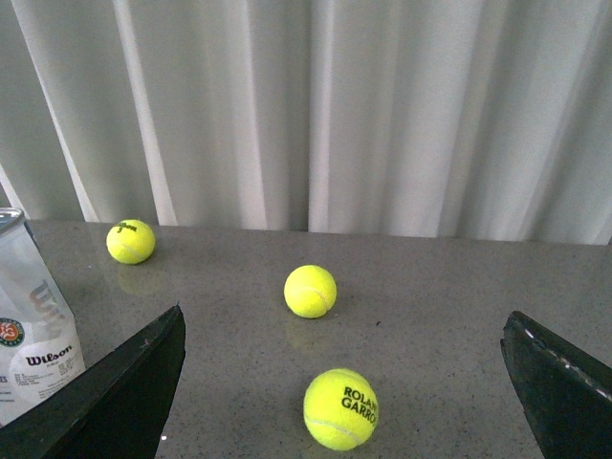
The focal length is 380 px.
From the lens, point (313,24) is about 53.1 cm away.
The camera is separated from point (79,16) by 55.1 cm.
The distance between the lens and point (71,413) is 6.3 cm.
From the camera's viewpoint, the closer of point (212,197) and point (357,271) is point (357,271).
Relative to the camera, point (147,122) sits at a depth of 59.9 cm.
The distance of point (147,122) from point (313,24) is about 29.4 cm.
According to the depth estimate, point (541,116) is 56.3 cm from the camera.
